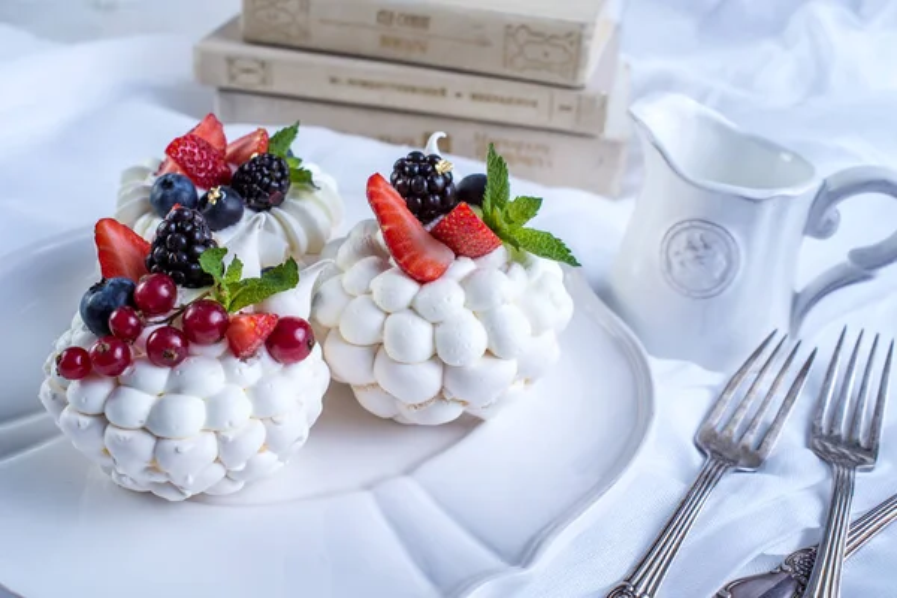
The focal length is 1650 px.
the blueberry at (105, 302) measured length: 2 cm
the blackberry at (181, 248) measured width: 2 cm
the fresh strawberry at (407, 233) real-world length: 4 cm
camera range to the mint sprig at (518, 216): 52 cm
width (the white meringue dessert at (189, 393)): 8 cm
